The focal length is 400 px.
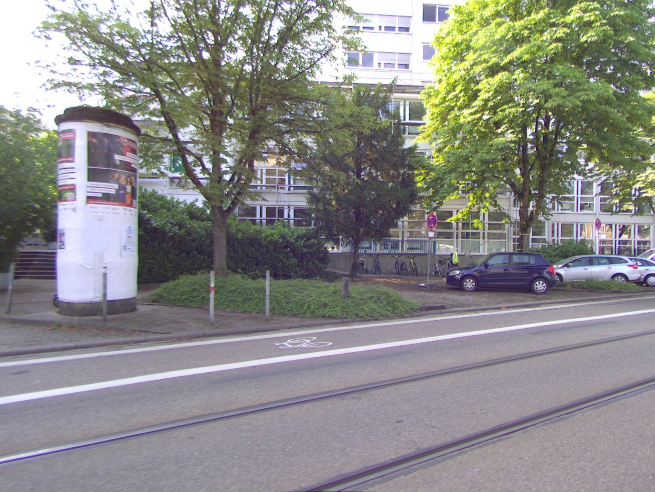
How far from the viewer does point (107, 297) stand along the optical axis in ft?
32.9

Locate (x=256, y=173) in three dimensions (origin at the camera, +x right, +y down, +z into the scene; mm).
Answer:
(-2018, -1970, 11505)

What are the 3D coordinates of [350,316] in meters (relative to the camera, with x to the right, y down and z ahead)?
(0.53, 1.52, 9.09)

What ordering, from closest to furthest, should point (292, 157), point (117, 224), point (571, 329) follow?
1. point (571, 329)
2. point (117, 224)
3. point (292, 157)

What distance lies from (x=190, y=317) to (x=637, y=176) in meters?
27.9

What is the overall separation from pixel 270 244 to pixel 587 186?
1399 inches

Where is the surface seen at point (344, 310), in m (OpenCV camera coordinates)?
(0.40, 1.49, 9.64)

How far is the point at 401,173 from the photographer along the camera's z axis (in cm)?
1913

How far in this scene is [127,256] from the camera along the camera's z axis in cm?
886

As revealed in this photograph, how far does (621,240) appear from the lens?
122 ft

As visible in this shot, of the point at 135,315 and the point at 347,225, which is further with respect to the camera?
the point at 347,225

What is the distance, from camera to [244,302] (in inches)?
398

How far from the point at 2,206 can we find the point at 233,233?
7.19 m

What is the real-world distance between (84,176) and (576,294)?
56.0ft

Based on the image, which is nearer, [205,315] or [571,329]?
[571,329]

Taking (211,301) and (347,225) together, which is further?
(347,225)

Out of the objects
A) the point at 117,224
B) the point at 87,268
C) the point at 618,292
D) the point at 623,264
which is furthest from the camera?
the point at 623,264

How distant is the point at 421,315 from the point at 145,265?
6.31m

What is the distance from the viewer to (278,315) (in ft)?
29.3

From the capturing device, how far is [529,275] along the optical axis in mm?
15380

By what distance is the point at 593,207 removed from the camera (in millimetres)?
37296

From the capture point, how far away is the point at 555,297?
13.0 meters

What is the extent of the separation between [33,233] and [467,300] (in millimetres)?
13187
